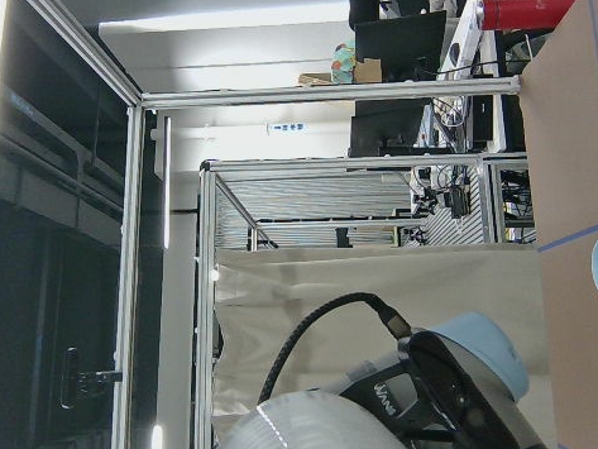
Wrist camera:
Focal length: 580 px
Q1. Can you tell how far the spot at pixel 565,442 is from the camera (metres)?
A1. ~1.177 metres

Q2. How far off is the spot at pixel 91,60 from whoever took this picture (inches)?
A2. ~44.4 inches

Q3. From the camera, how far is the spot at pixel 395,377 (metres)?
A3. ~0.364 metres

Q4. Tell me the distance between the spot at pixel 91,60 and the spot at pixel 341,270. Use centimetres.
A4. ~104.8 centimetres

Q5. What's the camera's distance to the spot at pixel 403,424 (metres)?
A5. ~0.352 metres

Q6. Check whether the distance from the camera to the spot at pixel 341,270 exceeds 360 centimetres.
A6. no

